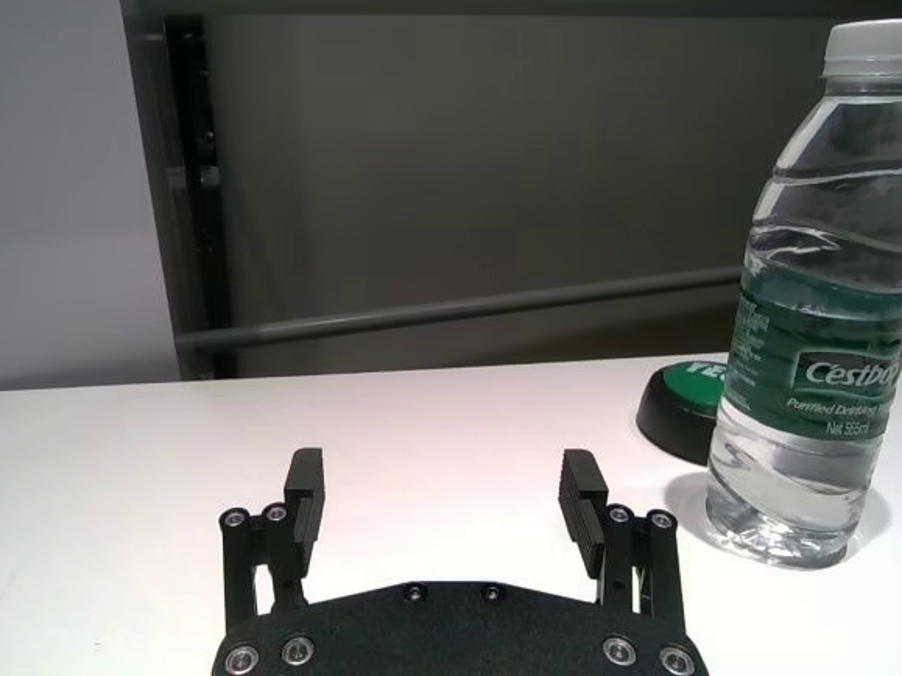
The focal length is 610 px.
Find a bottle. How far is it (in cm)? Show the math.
Pixel: (826, 309)
Edge pixels: (779, 562), (876, 23)
Size in pixels = √((876 - 779)² + (562 - 23)²) = 548 px
Actual size ≈ 22.1 cm
Distance from the camera = focal length × actual size / size in pixels = 610 × 22.1 / 548 = 24.6 cm
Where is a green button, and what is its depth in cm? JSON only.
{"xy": [694, 380], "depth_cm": 36.3}
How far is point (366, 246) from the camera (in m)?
0.861
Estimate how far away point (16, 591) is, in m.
0.261
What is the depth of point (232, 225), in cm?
80.8
